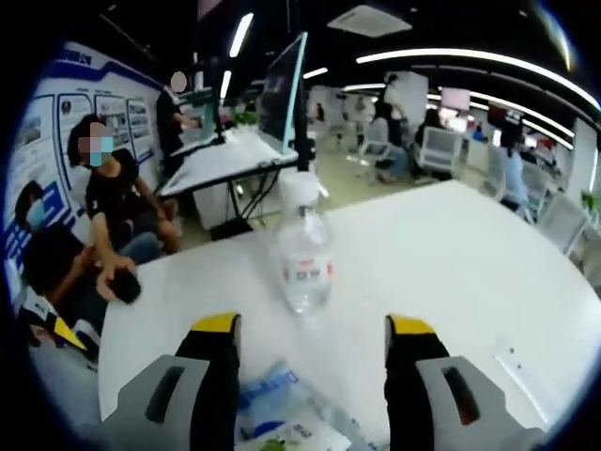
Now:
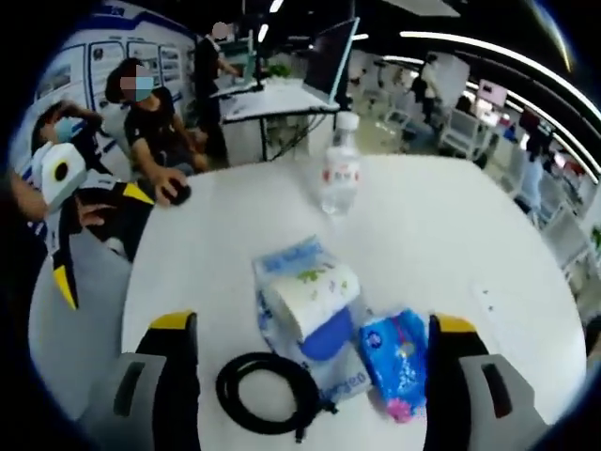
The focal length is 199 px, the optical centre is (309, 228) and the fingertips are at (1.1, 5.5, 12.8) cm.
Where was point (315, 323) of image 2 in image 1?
out of view
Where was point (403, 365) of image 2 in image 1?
out of view
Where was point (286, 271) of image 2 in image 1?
[253, 414]
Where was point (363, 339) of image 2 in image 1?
out of view
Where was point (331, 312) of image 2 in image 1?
out of view
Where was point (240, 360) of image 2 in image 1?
out of view
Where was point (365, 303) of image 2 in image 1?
[364, 437]
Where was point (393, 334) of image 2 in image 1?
out of view
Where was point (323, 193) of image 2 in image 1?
[289, 291]
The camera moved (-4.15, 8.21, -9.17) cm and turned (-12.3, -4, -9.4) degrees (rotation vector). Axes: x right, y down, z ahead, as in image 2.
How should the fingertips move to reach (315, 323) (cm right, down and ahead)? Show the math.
In image 1: out of view, so can't triangulate
Estimated depth ≈ 16.5 cm
Right of the camera ≈ 0.5 cm
Down from the camera ≈ 8.5 cm
Offset = (right, down, depth) − fingertips = (0.5, 8.5, 16.5) − (1.1, 5.5, 12.8) = (-0.6, 3.0, 3.7) cm
Between the fingers? no
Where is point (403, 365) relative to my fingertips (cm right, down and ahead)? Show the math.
In image 1: out of view, so can't triangulate
Estimated depth ≈ 15.9 cm
Right of the camera ≈ 10.0 cm
Down from the camera ≈ 14.6 cm
Offset = (right, down, depth) − fingertips = (10.0, 14.6, 15.9) − (1.1, 5.5, 12.8) = (8.9, 9.1, 3.1) cm
Between the fingers? no
